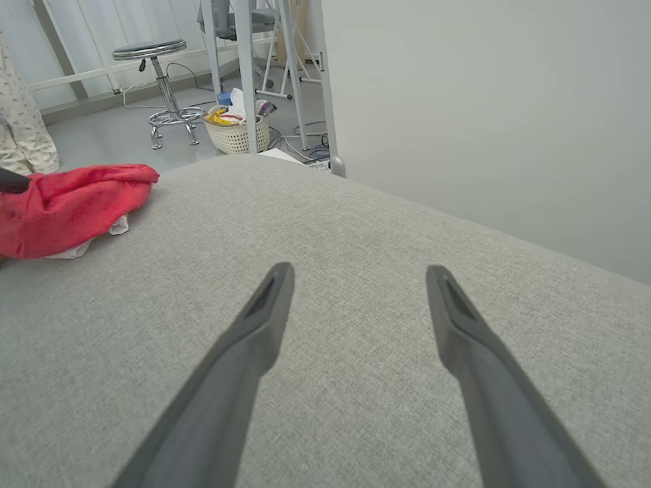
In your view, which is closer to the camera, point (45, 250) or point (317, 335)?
point (317, 335)

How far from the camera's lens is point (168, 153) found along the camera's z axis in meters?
1.62

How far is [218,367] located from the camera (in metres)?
0.07

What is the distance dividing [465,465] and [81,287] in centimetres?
31.4

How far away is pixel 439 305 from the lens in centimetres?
8.8

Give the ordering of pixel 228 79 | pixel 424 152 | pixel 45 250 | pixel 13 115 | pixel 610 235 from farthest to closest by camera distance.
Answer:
pixel 228 79 → pixel 13 115 → pixel 424 152 → pixel 610 235 → pixel 45 250

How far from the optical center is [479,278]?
0.24 m

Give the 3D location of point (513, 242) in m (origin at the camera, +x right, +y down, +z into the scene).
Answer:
(0.163, -0.001, 0.277)

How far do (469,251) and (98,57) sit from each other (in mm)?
3137

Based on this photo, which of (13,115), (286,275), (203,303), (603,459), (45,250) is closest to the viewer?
(286,275)

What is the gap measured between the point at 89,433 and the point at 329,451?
134mm

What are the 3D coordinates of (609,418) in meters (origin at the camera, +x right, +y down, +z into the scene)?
(0.139, 0.086, 0.149)

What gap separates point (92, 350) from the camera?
9.15 inches

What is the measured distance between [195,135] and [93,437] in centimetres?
180.0

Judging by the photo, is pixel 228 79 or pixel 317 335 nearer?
pixel 317 335

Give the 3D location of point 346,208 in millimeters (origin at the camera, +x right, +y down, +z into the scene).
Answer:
(23, -37, 343)

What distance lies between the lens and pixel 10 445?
0.19 metres

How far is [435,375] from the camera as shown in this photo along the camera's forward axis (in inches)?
7.07

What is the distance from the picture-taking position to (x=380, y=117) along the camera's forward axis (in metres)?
0.61

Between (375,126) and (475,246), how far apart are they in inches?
16.55

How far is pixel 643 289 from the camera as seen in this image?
0.23 metres

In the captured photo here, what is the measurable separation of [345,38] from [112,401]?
61.6 cm
